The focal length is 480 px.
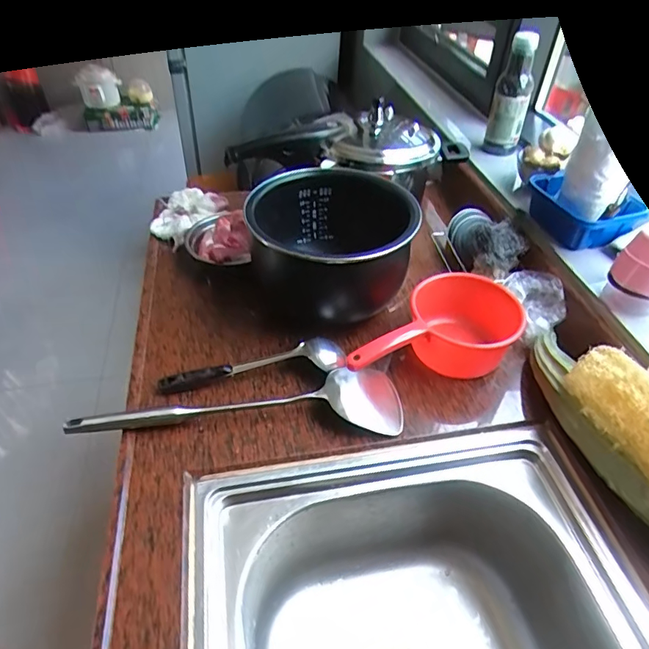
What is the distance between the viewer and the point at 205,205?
32.55 inches

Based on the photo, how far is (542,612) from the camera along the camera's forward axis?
53.6 cm

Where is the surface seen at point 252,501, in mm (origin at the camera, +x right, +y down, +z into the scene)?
(-78, 192, 523)

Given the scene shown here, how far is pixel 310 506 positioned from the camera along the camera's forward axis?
1.736 feet

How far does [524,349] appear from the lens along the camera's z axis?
25.89 inches

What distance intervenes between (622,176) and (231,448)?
605mm

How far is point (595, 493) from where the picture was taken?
1.738 feet

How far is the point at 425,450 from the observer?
1.833ft

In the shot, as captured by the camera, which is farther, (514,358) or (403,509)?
(514,358)

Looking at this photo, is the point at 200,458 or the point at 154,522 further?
the point at 200,458

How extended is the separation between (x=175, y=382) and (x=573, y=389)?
45.2 cm

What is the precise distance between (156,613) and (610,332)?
1.896ft

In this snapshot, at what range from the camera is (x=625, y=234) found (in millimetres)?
678

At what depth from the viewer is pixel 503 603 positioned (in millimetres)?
587

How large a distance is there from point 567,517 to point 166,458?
0.442m

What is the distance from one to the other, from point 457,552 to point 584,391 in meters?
0.272

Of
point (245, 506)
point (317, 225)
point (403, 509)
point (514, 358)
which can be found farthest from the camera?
point (317, 225)

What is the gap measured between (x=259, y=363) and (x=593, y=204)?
0.499 m

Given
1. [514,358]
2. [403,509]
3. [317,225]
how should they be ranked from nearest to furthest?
[403,509]
[514,358]
[317,225]

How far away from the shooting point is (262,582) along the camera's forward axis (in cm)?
54.1

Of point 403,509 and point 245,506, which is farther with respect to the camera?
point 403,509

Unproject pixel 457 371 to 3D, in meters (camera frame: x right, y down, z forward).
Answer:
(0.173, 0.061, 0.627)

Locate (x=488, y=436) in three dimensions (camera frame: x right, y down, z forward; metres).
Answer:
(0.196, 0.134, 0.577)
